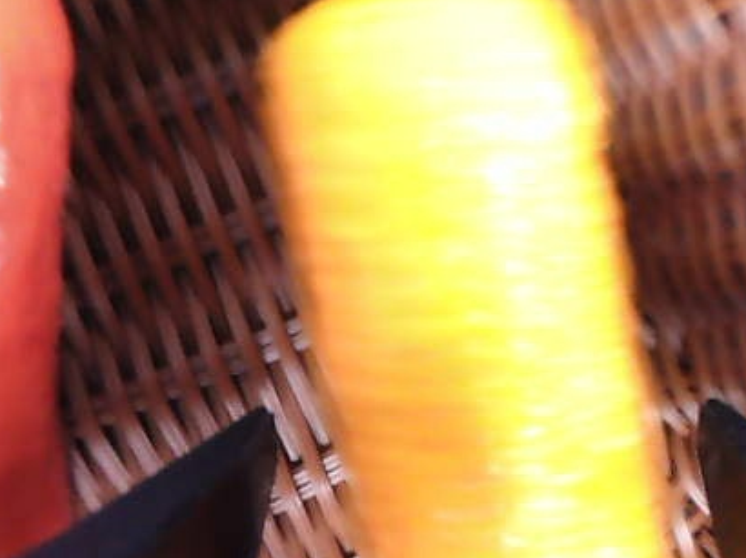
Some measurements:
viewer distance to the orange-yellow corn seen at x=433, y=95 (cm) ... 9.9
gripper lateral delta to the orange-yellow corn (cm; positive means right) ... -0.8
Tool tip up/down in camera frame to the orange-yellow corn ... up
